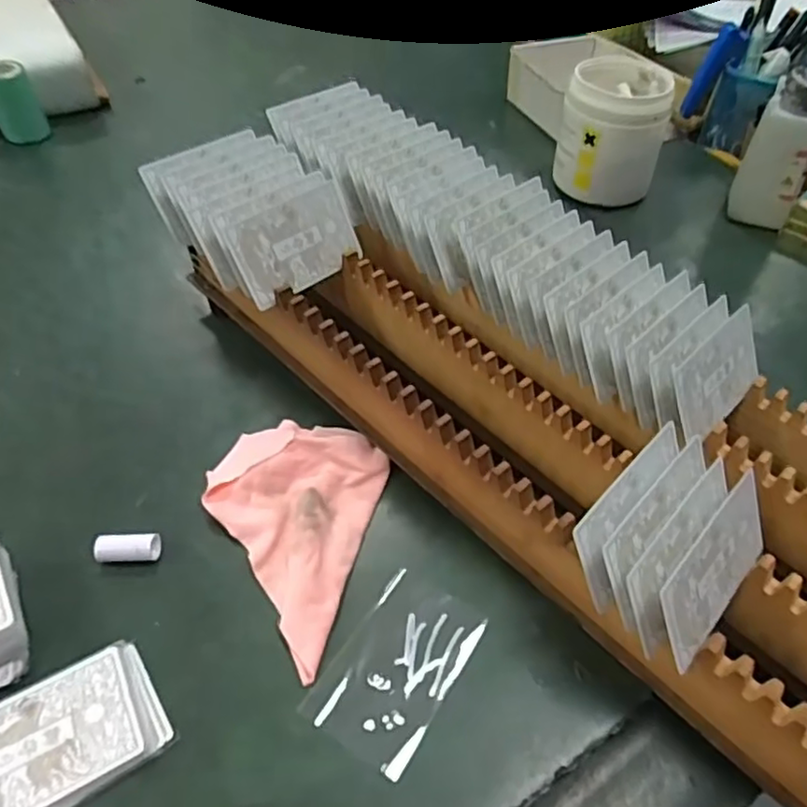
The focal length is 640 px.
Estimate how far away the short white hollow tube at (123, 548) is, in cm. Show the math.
Edge pixels: (92, 549), (161, 548)
Physical size ≈ 3.7 cm
Apparent size = √((161 - 92)² + (549 - 548)²) = 69 px
Distance = focal length × physical size / apparent size = 640 × 3.7 / 69 = 34.3 cm
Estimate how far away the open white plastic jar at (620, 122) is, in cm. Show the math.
Edge pixels: (626, 55), (601, 207)
Physical size ≈ 14.3 cm
Apparent size = √((626 - 601)² + (207 - 55)²) = 154 px
Distance = focal length × physical size / apparent size = 640 × 14.3 / 154 = 59.4 cm
